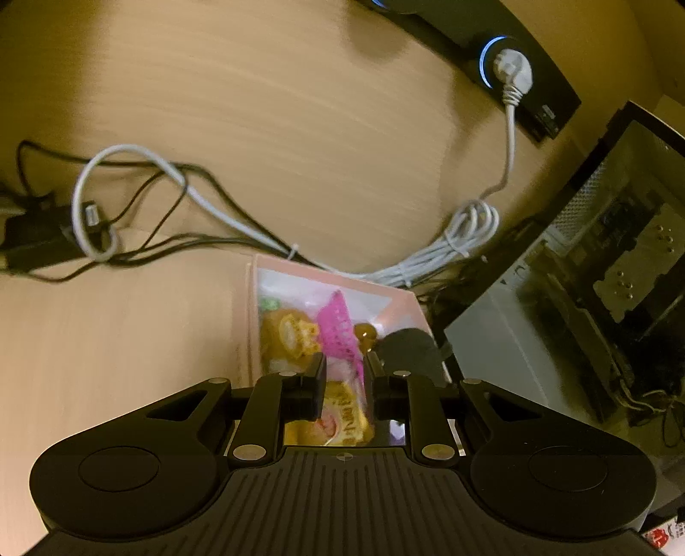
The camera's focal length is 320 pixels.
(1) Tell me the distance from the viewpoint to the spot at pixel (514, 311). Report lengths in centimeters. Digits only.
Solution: 34
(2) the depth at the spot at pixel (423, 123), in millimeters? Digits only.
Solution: 281
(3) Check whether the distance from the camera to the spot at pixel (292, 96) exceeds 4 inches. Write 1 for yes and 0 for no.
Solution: 1
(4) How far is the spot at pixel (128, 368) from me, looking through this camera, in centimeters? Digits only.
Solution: 20
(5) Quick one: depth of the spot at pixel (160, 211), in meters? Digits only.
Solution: 0.28
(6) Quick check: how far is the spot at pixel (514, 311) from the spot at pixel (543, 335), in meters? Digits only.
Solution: 0.05
